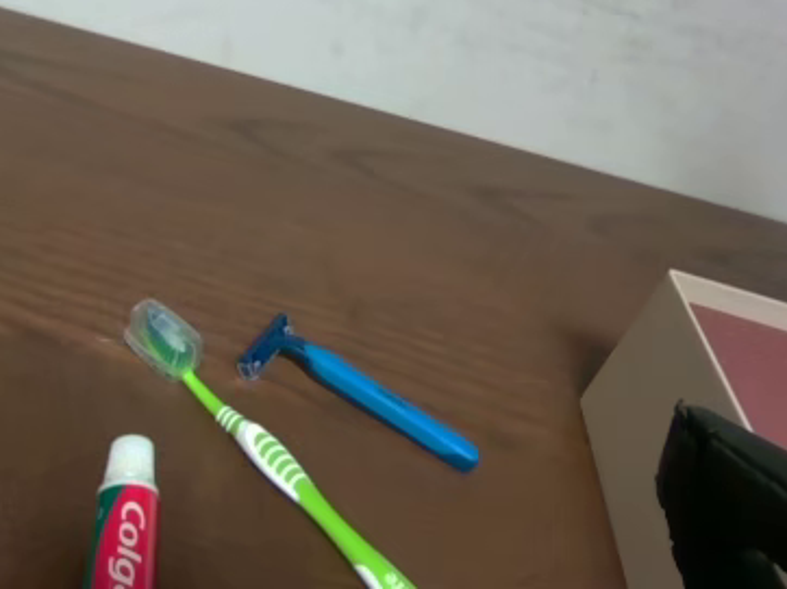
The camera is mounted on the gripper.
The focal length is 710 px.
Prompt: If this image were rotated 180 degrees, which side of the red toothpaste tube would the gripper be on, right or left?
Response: Left.

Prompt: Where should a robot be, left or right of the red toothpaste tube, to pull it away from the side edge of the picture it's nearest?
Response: Right.

